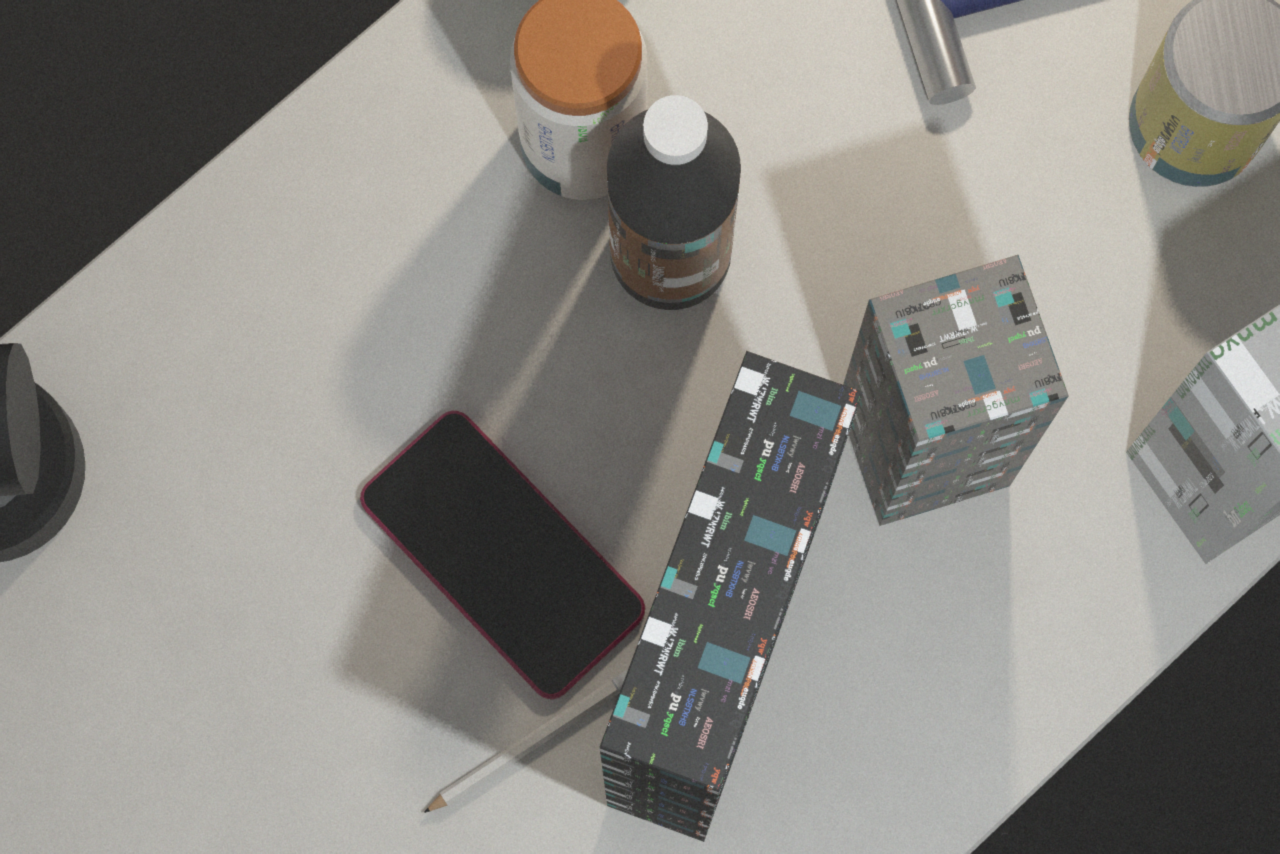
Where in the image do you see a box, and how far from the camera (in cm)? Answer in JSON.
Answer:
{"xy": [724, 595], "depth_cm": 114.1}

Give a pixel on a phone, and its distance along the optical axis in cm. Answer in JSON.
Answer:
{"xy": [503, 554], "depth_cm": 142.2}

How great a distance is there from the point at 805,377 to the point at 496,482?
310 mm

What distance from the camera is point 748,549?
1145 mm

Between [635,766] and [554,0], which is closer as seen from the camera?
[635,766]

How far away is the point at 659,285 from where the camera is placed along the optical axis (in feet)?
4.644

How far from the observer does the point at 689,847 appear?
4.579 feet

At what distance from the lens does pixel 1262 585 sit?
2304 millimetres

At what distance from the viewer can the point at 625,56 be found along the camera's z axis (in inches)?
52.69

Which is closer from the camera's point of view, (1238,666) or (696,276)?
(696,276)

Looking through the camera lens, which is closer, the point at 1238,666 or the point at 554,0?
the point at 554,0

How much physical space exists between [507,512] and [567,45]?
25.3 cm

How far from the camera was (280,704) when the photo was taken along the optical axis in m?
1.412

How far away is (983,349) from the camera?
4.081 feet

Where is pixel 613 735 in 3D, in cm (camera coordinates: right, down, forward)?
(-1.1, 12.9, 112.8)

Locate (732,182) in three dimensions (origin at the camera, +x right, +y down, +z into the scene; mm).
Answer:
(45, -120, 1321)

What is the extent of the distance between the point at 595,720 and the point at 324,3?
3.853 ft

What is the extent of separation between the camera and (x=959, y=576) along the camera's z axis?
1428 mm

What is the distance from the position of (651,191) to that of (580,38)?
0.094 metres
